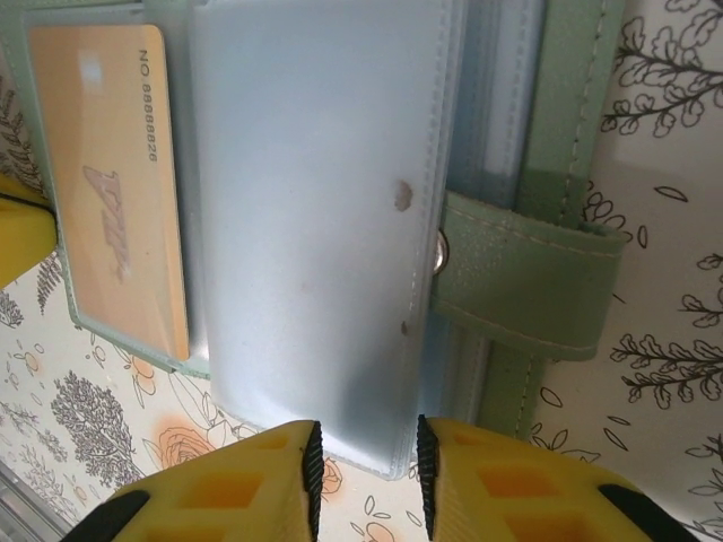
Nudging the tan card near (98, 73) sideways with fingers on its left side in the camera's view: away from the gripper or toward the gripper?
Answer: Toward the gripper
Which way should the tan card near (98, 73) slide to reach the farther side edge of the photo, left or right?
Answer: Right
